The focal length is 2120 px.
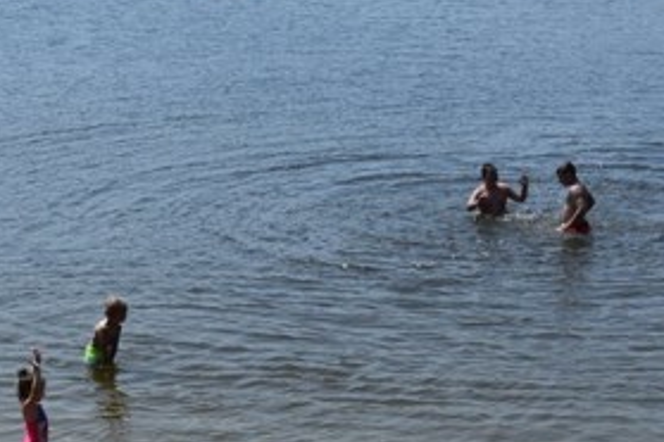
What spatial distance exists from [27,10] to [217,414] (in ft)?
75.8

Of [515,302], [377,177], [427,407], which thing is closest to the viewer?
[427,407]

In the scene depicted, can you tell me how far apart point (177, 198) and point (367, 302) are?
4874mm

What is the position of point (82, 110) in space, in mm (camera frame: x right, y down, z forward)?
(-3498, -1556, 29610)

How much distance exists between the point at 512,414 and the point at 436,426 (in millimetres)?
707

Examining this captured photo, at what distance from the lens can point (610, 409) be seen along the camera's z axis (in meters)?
17.1

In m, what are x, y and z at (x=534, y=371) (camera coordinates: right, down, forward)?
(1.72, 1.29, 18.12)

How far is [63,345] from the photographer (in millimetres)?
18902

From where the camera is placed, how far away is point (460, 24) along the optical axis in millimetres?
35885

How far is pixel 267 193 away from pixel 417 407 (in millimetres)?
7639

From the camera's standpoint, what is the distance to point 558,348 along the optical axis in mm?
18812

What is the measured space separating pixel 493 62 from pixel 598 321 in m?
13.1

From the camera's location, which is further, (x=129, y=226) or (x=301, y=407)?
(x=129, y=226)

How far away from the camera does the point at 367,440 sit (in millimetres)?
16346

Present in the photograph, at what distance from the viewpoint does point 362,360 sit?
60.2 ft

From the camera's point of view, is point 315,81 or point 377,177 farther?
point 315,81

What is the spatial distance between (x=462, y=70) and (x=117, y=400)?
15.3 m

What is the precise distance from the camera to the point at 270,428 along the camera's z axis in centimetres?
1662

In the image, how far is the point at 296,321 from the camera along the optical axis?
19.4 m

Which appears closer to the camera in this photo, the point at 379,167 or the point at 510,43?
the point at 379,167

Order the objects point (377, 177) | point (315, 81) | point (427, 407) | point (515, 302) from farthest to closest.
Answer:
point (315, 81), point (377, 177), point (515, 302), point (427, 407)

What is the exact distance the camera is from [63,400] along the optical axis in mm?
17422

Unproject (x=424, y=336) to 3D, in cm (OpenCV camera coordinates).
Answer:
(83, 104, 1907)
